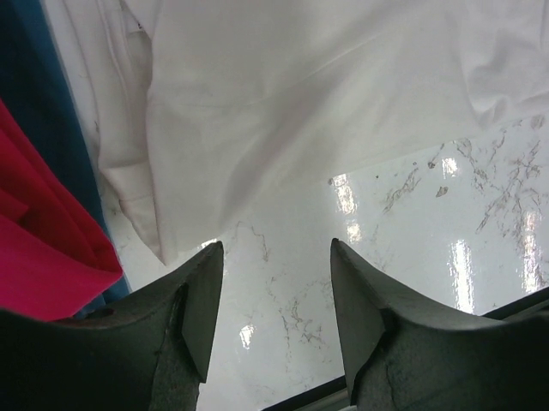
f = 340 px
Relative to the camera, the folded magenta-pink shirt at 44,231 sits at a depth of 14.3 cm.
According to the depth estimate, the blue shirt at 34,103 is 17.4 cm from the camera.
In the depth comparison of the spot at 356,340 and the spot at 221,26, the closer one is the spot at 356,340.
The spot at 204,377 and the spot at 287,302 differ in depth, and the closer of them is the spot at 204,377.
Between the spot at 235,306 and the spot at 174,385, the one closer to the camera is the spot at 174,385.
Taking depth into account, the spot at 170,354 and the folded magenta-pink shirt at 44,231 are 10.3 cm apart.
